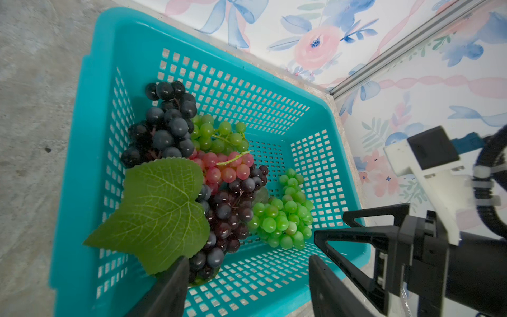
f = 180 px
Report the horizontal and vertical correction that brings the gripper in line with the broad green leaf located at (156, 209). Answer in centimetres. 6 left; 1 up
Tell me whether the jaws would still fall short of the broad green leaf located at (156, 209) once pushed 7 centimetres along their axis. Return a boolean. False
